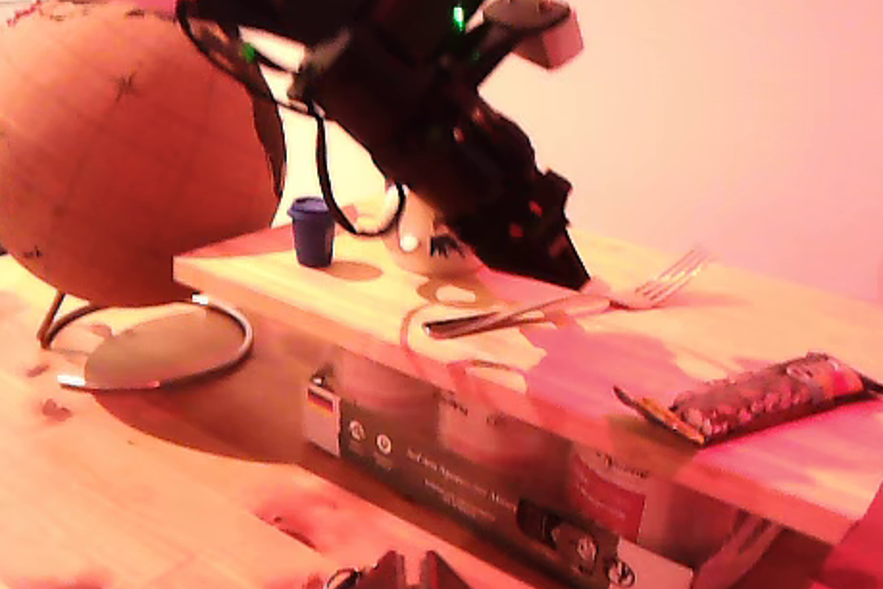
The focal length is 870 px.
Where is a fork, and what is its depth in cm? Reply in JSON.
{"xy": [656, 289], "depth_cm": 60.1}
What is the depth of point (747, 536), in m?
0.52
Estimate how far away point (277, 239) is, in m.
0.67
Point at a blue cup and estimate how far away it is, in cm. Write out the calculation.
Location: (310, 212)
Endpoints: (311, 197), (311, 266)
Apparent span = 266 − 197 = 69 px
Real span ≈ 4.8 cm
Distance = focal length × real span ÷ apparent span = 870 × 4.8 ÷ 69 = 60.5 cm
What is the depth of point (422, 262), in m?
0.61
